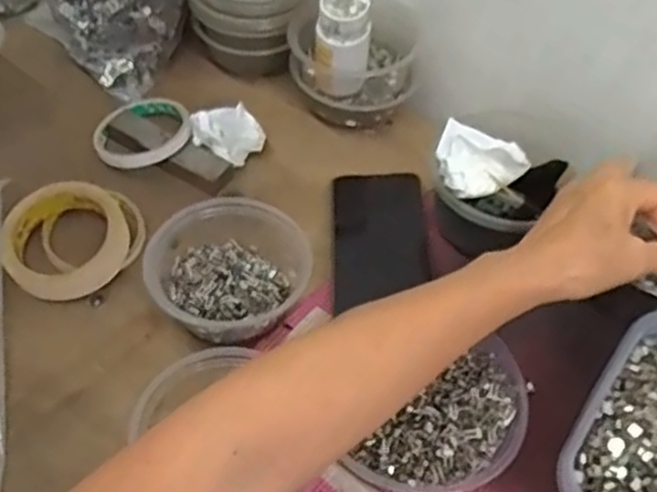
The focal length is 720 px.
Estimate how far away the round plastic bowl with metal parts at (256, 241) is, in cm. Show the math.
Edge pixels: (142, 269), (312, 269)
True span: about 12.7 cm
Span in the image = 312 - 142 = 170 px
Depth = focal length * true span / span in the image = 720 * 12.7 / 170 = 53.8 cm
